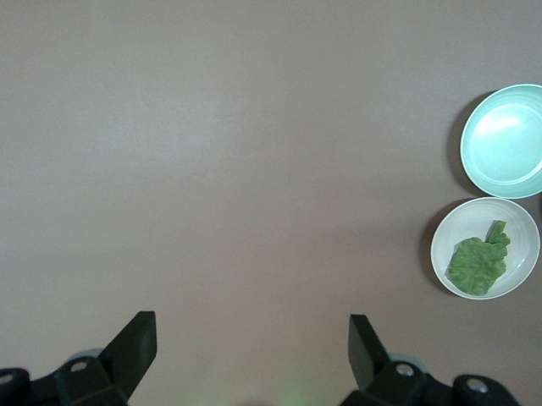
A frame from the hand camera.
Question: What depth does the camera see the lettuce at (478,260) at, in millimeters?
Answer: 620 mm, roughly.

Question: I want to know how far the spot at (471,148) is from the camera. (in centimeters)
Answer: Depth: 58.7 cm.

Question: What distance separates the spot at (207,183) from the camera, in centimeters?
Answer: Estimated at 62.5 cm.

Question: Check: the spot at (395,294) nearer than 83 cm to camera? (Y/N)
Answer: Y

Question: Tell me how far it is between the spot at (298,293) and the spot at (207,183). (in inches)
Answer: It comes to 11.1 in.

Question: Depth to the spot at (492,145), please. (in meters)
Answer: Looks like 0.586 m.

